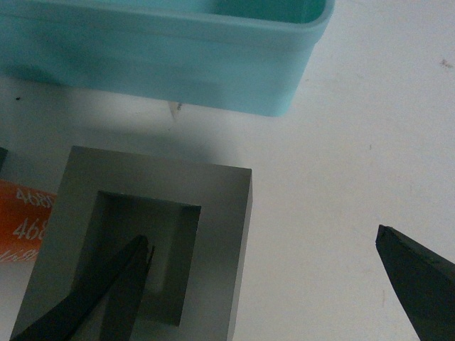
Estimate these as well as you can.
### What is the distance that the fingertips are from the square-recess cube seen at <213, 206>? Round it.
Approximately 1 in

